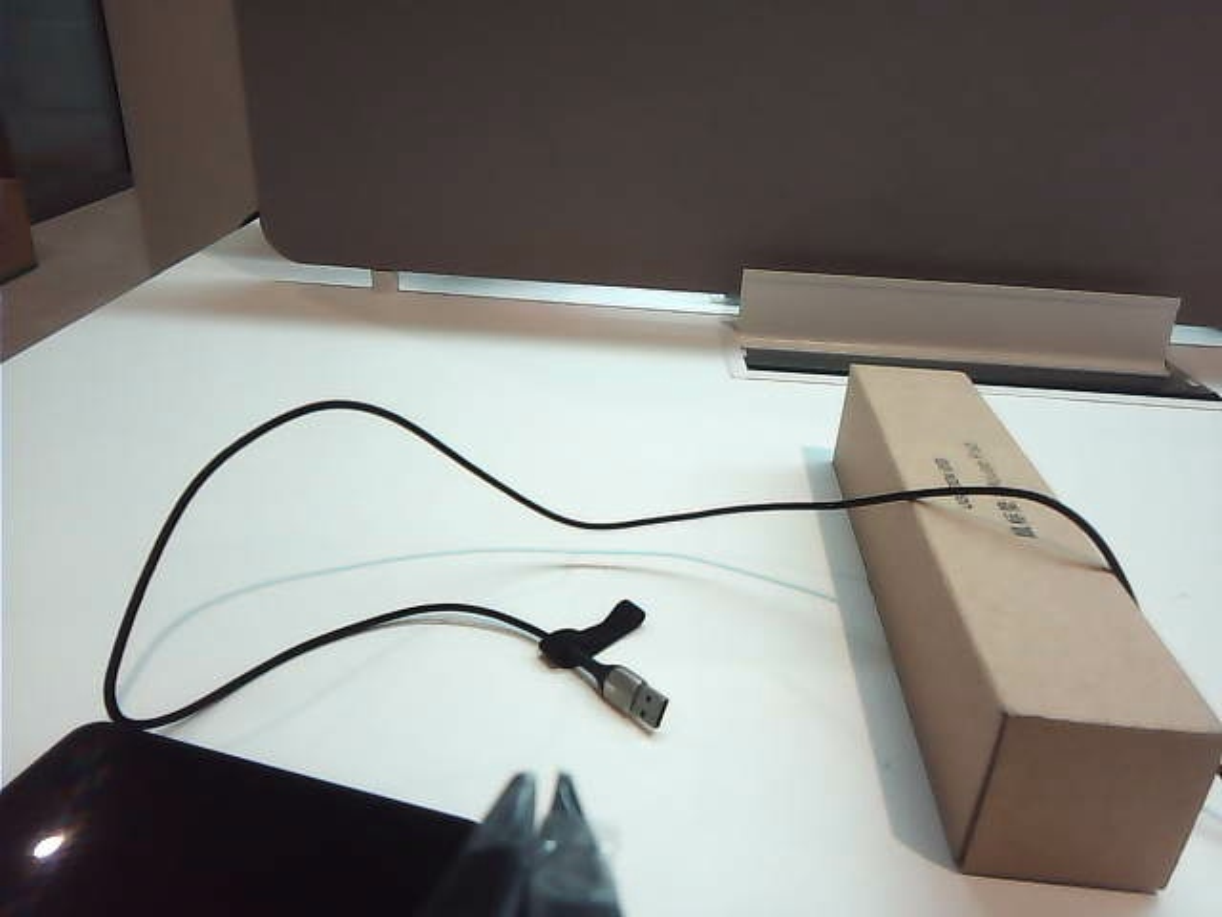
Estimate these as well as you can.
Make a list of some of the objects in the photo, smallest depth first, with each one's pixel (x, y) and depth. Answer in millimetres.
brown cardboard box: [1058, 736], 256 mm
black tablet: [125, 820], 269 mm
black USB cable: [621, 688], 334 mm

